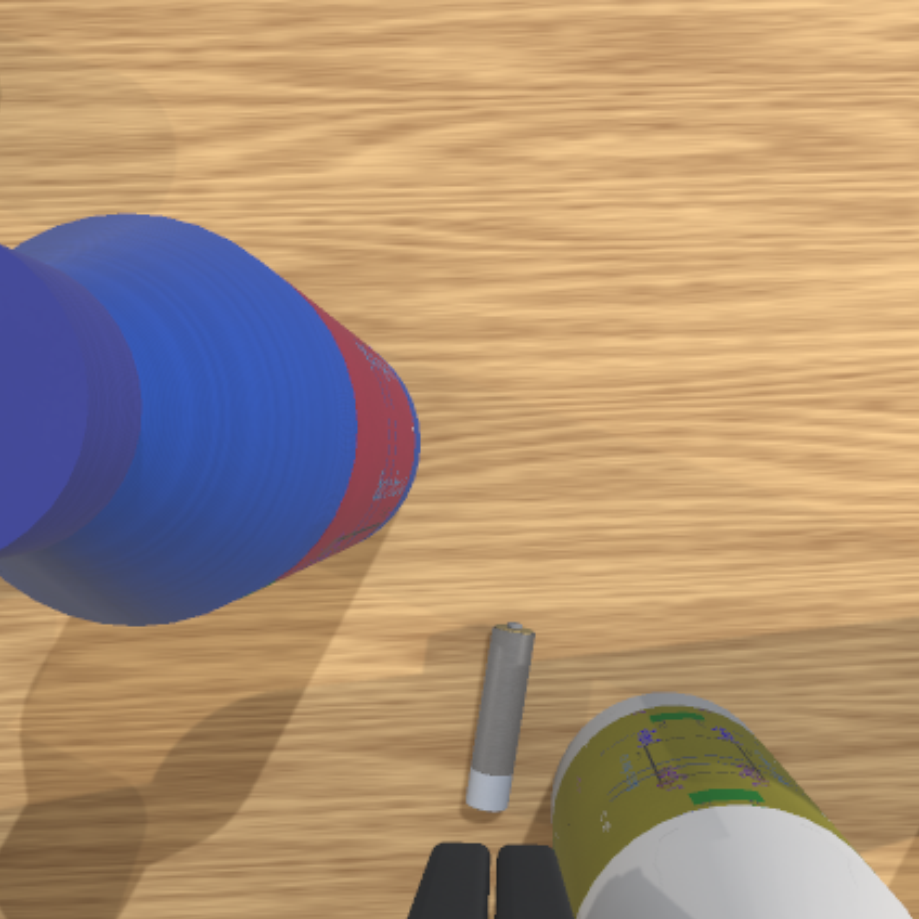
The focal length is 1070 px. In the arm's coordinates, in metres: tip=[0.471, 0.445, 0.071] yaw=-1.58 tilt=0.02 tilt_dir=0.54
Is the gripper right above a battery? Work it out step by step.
Battery: at (499, 716)
Going straight down, the gripper lands at: (503, 730)
Error right in the image ≈ -0.001 m
Error up in the image ≈ 0.003 m
Image right, in the arm's axes = (cos(yaw), sin(yaw)) = (cos(-1.58), sin(-1.58)) = (-0.009, -1.000)
Image up, in the arm's axes = (-sin(yaw), cos(yaw)) = (1.000, -0.009)
Move = error right × image right + error up × image up = -0.001 × (-0.009, -1.000) + 0.003 × (1.000, -0.009) = (0.003, 0.001) m
Target = tip + move = (0.471, 0.445) + (0.003, 0.001) = (0.474, 0.446) m
Distance to move = √(0.003² + 0.001²) = 0.003 m
Lined up (within 0.02 m)? 0.003 < 0.02, so yes
